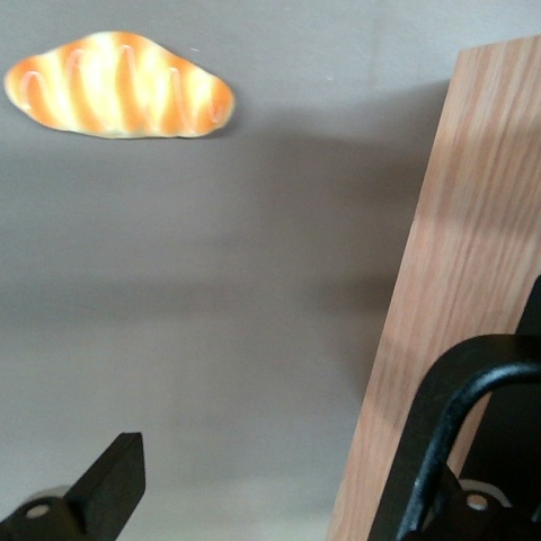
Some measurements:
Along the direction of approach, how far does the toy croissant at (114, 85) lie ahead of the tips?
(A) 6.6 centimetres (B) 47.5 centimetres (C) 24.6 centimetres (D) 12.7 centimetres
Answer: (D)
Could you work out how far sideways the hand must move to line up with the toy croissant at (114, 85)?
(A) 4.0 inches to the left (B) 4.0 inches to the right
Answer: (A)
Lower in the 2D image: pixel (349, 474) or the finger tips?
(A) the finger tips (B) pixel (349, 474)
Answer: (B)
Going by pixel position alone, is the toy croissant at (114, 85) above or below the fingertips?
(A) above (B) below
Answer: (A)
